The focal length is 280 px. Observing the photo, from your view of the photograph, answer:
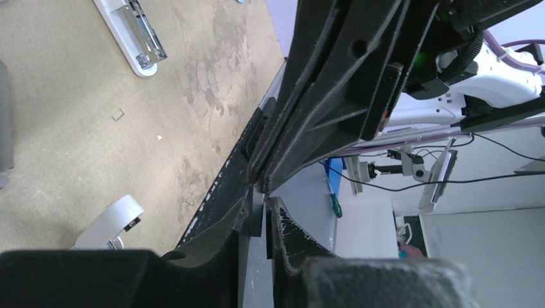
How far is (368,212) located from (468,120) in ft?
9.086

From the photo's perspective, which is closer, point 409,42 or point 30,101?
point 409,42

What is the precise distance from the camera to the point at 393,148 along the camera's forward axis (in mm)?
795

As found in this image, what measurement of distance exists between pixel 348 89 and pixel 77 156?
20.7 cm

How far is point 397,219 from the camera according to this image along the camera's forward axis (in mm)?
3104

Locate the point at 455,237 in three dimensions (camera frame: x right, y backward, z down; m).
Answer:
(1.819, -2.772, 0.823)

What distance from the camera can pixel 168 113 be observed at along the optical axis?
0.313m

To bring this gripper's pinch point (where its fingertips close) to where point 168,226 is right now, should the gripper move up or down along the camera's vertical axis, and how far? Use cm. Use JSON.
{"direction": "down", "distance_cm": 4.9}

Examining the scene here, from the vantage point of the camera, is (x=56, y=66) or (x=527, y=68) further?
(x=527, y=68)

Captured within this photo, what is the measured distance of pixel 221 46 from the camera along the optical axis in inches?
17.54

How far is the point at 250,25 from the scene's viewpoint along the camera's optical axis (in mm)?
572

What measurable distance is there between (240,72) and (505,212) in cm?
341.8

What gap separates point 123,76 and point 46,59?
0.066m

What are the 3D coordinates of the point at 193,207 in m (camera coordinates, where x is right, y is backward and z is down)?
(-0.099, -0.328, 0.061)

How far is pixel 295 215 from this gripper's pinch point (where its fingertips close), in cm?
48.5

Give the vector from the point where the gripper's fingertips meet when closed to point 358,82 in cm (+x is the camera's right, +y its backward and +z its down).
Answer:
(5.4, -0.9, -6.7)

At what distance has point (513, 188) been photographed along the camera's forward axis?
2.709 meters

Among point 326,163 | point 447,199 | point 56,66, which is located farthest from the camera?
point 447,199

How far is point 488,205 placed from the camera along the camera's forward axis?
9.434ft

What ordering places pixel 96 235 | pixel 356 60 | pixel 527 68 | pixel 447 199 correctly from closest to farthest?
pixel 356 60 → pixel 96 235 → pixel 527 68 → pixel 447 199

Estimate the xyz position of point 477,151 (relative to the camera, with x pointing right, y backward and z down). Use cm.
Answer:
(170.5, -231.6, -4.7)

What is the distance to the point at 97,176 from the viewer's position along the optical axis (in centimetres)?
22.5

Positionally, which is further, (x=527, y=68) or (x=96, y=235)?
(x=527, y=68)

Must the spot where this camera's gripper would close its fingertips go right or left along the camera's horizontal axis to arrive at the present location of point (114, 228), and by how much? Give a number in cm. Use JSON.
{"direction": "left", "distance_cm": 9.1}

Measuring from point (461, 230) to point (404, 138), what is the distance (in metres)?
2.677

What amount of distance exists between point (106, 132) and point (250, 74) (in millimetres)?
344

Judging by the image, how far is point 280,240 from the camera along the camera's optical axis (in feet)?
0.287
